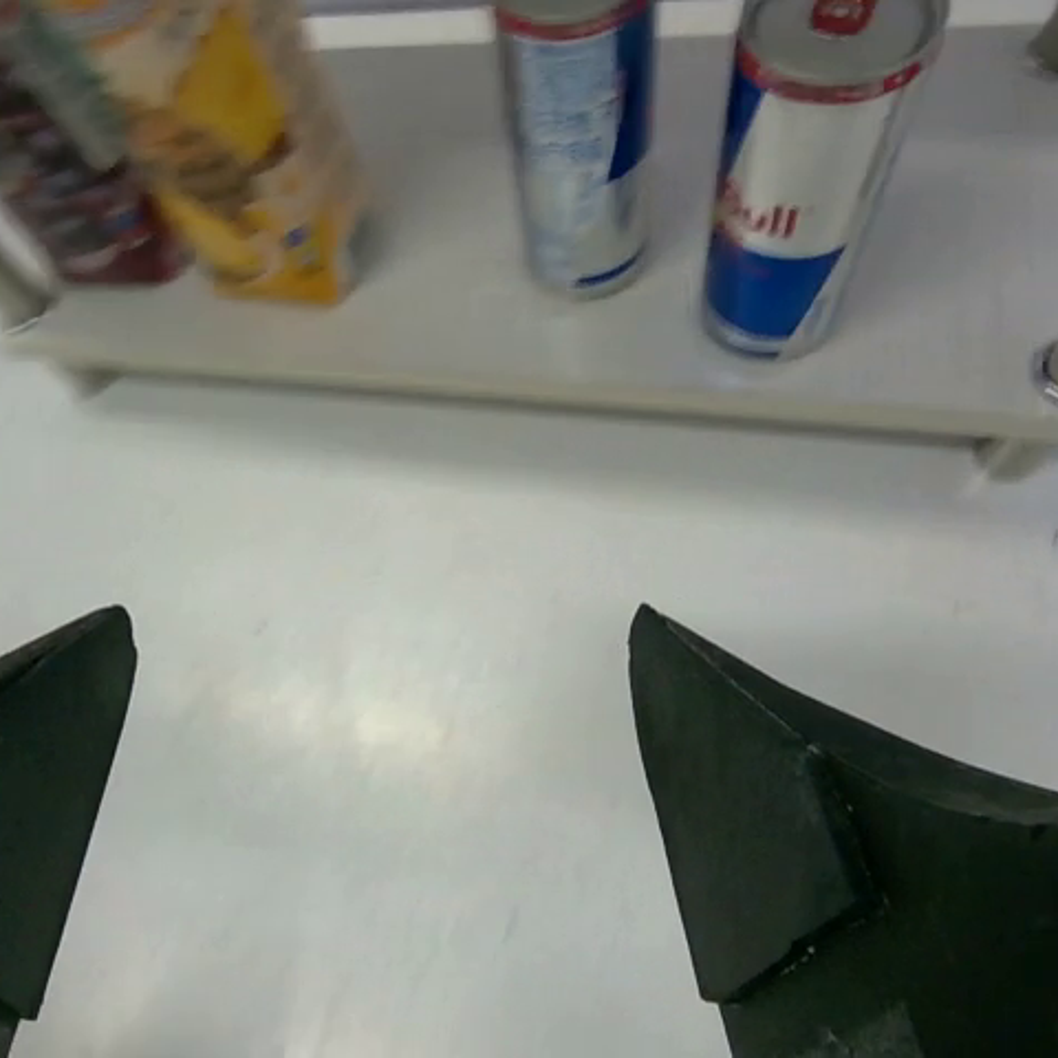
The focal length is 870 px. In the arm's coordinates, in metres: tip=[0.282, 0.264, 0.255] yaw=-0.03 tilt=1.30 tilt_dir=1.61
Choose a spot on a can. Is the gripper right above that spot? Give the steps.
Can: pixel (827, 71)
Spot straight below the gripper: (546, 792)
Gap right in the picture ≈ 0.106 m
Gap up in the picture ≈ 0.157 m
Picture right, in the arm's axes = (cos(yaw), sin(yaw)) = (cos(-0.03), sin(-0.03)) = (1.000, -0.030)
Picture up, in the arm's axes = (-sin(yaw), cos(yaw)) = (0.030, 1.000)
Move = gap right * picture right + gap up * picture up = 0.106 * (1.000, -0.030) + 0.157 * (0.030, 1.000) = (0.111, 0.154) m
New position = tip + move = (0.282, 0.264) + (0.111, 0.154) = (0.393, 0.418) m
Length of the move = sqrt(0.111^2 + 0.154^2) = 0.190 m
Lined up (within 0.02 m)? 0.190 >= 0.02, so no
